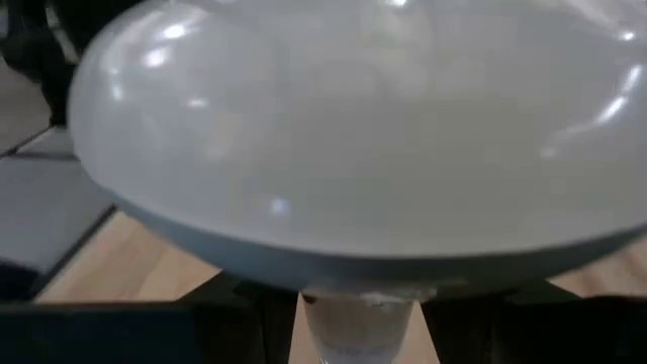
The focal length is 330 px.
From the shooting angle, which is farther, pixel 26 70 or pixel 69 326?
pixel 26 70

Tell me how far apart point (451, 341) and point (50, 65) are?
73.1 centimetres

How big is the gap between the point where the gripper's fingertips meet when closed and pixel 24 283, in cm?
38.9

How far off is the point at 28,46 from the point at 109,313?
72.3 centimetres

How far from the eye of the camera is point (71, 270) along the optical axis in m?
0.33

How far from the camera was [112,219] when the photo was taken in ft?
1.29

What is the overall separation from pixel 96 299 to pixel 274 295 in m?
0.32

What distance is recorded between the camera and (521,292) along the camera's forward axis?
0.06m

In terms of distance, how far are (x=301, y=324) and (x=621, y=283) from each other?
287 millimetres

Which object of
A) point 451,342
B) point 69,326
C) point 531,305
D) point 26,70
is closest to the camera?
point 69,326

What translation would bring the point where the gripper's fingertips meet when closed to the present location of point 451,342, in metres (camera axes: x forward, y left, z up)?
(-0.033, -0.019, -0.019)

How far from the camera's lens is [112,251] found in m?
0.35

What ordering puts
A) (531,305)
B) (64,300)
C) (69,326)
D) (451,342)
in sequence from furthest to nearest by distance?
(64,300), (451,342), (531,305), (69,326)

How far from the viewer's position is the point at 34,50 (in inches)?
21.19

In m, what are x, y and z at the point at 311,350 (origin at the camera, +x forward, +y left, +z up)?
(0.259, 0.009, -0.133)

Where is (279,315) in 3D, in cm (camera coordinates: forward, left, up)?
(7.5, 1.0, -3.1)

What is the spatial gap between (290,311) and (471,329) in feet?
0.15

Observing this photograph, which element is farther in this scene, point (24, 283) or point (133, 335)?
point (24, 283)

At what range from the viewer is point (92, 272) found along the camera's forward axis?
330mm

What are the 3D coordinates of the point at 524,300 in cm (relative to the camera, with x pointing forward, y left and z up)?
(5.8, -3.6, -2.1)

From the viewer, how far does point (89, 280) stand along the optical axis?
0.32 m

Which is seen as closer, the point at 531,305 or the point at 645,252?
the point at 531,305

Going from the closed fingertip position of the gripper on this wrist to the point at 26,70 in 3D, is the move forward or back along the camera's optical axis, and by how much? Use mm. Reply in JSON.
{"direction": "forward", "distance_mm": 446}

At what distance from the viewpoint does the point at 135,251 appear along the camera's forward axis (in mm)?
351

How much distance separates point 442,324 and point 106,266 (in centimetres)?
36.4

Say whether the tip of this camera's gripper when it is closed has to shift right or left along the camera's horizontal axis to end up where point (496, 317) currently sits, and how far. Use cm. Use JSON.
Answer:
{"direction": "right", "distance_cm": 2.1}

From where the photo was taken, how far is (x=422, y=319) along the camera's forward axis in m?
0.27
